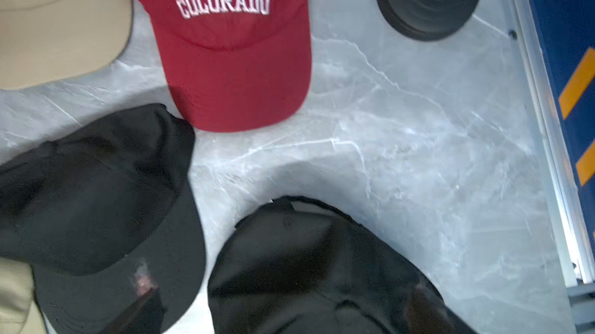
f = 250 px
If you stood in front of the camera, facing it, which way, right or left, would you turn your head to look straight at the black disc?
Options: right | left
left

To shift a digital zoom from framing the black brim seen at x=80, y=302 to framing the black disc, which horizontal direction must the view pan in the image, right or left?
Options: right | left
right

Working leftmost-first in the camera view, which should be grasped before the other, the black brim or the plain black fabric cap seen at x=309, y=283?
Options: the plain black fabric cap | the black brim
the black brim

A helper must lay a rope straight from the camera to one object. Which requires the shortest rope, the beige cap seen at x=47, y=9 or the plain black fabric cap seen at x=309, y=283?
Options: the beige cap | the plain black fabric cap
the plain black fabric cap

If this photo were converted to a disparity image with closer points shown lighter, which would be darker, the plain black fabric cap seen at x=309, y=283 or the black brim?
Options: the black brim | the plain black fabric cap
the black brim

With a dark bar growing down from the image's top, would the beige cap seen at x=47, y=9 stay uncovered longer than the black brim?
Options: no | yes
no

